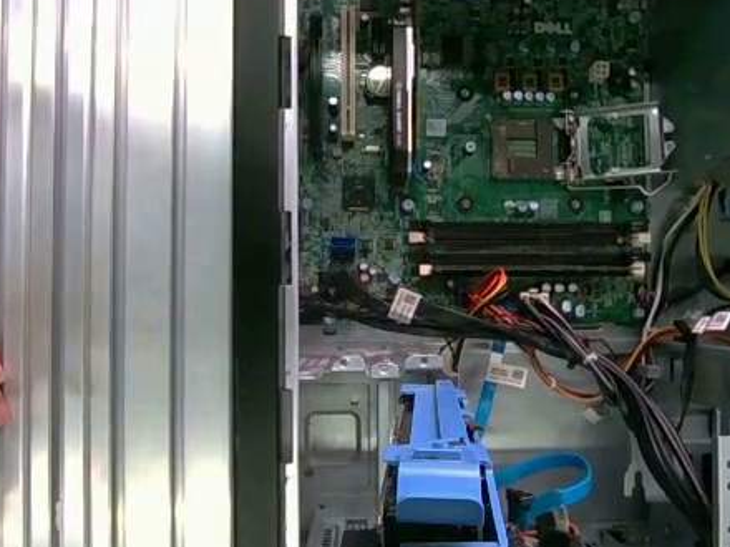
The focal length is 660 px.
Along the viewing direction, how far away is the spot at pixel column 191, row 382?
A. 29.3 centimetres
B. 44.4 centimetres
B
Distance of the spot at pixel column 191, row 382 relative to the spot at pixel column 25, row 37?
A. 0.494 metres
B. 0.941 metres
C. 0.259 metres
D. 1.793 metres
C
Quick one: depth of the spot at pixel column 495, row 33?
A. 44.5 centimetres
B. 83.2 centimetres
A
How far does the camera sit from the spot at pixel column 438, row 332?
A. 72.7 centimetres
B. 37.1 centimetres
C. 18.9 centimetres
B
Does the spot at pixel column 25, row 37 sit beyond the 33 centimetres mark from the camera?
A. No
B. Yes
B
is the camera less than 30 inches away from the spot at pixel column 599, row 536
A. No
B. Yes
B
